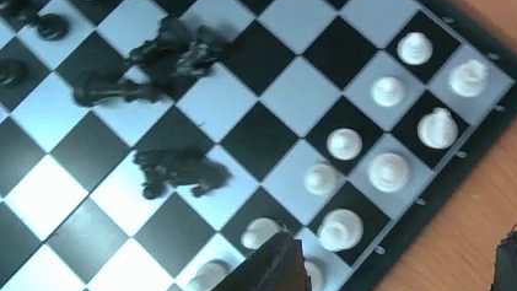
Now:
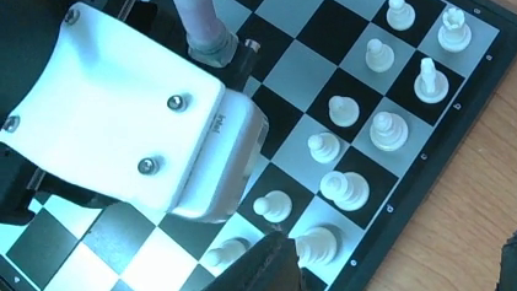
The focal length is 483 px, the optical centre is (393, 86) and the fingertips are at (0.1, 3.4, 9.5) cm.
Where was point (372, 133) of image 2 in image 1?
[371, 171]
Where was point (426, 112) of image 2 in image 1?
[429, 155]
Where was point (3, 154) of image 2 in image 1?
out of view
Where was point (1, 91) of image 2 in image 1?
out of view
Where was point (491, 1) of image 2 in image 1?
[508, 49]
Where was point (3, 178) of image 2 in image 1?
out of view
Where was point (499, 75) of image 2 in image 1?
[504, 125]
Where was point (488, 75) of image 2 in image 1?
[494, 124]
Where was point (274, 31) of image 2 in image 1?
[277, 43]
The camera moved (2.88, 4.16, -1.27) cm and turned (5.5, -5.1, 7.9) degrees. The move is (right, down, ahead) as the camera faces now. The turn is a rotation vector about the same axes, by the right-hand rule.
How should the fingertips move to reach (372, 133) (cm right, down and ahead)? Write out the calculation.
Same point in image 1: (371, 171)
Lens distortion: small
With the camera's turn undone = (371, 171) rotated by (-5.5, 5.1, -7.9) degrees = (429, 219)
Parallax in y = 219 − 133 = 86 px
Pixels from centre = 219 − 86 = 133 px
Depth = (focal length × move down − pixels from centre × move ahead) / parallax = (483 × 4.16 − 133 × (-1.27)) / 86 = (2009.28 − (-168.91)) / 86 = 2178.19 / 86 = 25.3 cm
Right of the camera = (x − centre x) × depth / focal length = (372 − 393) × 25.3 / 483 = -1.1 cm
Down from the camera = (y − centre y) × depth / focal length = (133 − 86) × 25.3 / 483 = 2.5 cm
Offset = (right, down, depth) − fingertips = (-1.1, 2.5, 25.3) − (0.1, 3.4, 9.5) = (-1.2, -0.9, 15.8) cm
If I closed now, would that point be between the fingertips? no
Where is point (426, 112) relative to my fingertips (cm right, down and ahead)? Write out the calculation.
Same point in image 1: (429, 155)
Lens distortion: small
With the camera's turn undone = (429, 155) rotated by (-5.5, 5.1, -7.9) degrees = (486, 195)
Parallax in y = 195 − 112 = 83 px
Pixels from centre = 195 − 86 = 109 px
Depth = (focal length × move down − pixels from centre × move ahead) / parallax = (483 × 4.16 − 109 × (-1.27)) / 83 = (2009.28 − (-138.43)) / 83 = 2147.71 / 83 = 25.9 cm
Right of the camera = (x − centre x) × depth / focal length = (426 − 393) × 25.9 / 483 = 1.8 cm
Down from the camera = (y − centre y) × depth / focal length = (112 − 86) × 25.9 / 483 = 1.4 cm
Offset = (right, down, depth) − fingertips = (1.8, 1.4, 25.9) − (0.1, 3.4, 9.5) = (1.7, -2.0, 16.4) cm
If I closed now, would that point be between the fingertips? no
